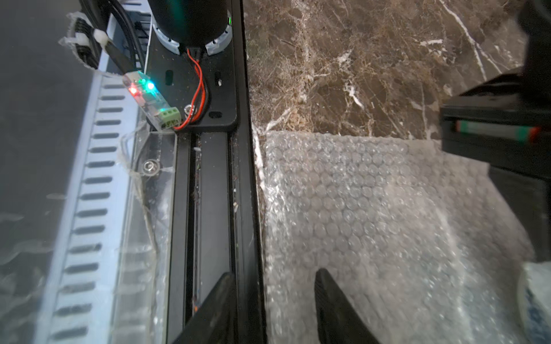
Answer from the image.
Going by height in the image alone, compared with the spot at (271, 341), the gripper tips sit higher.
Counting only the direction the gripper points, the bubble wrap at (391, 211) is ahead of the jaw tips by 0.072 meters.
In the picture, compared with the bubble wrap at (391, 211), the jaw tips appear lower.
